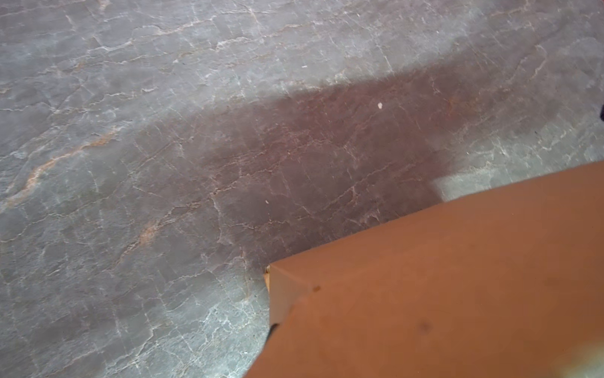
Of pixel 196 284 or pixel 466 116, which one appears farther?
pixel 466 116

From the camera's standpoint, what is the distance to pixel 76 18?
27.2 cm

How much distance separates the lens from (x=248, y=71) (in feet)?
0.942

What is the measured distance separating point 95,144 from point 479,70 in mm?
455

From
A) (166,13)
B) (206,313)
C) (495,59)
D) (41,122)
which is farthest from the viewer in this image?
(495,59)

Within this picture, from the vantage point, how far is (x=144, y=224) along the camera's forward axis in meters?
0.221

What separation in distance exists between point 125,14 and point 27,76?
4.58 inches

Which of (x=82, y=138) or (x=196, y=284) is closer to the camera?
(x=196, y=284)

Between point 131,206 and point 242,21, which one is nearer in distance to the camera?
point 131,206

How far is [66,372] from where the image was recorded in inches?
7.14

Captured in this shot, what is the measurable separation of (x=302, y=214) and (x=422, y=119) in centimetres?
18.2

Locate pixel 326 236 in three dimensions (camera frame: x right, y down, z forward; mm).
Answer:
(23, 43, 245)

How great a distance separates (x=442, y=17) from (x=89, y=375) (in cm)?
53.3

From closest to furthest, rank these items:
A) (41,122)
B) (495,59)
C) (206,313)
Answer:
(206,313), (41,122), (495,59)

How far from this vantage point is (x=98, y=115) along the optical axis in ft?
0.800

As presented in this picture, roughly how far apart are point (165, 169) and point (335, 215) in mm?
170

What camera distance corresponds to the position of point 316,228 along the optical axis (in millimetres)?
245

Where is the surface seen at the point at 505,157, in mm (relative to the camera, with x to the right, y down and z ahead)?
(238, -35, 308)

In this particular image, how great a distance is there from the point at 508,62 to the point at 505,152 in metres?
0.134

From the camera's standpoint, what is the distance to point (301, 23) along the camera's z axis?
32.1cm

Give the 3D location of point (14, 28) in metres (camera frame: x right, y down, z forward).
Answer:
(-0.305, -0.159, 0.257)

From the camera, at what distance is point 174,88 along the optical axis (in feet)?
0.872

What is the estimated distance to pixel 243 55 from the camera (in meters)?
0.293
